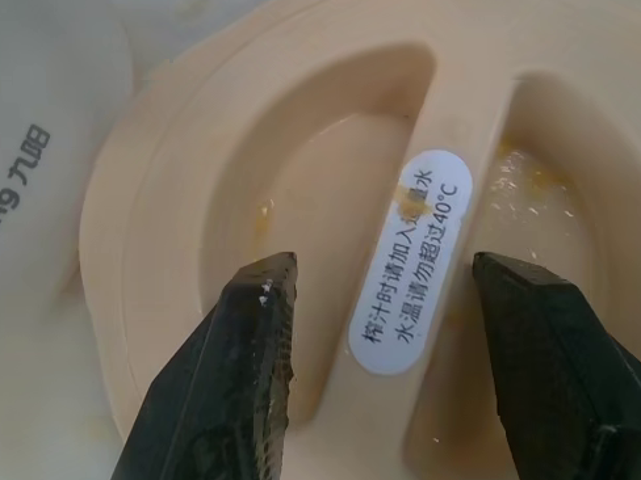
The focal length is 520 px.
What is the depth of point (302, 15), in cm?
10.6
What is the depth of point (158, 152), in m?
0.10
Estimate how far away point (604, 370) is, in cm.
6.7
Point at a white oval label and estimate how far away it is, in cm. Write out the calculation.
Position in the image: (413, 261)
Edges: (375, 372), (445, 151)
Size in pixels = √((445 - 375)² + (372 - 151)²) = 232 px
Real size ≈ 4.0 cm
Distance = focal length · real size / size in pixels = 520 · 4.0 / 232 = 9.0 cm
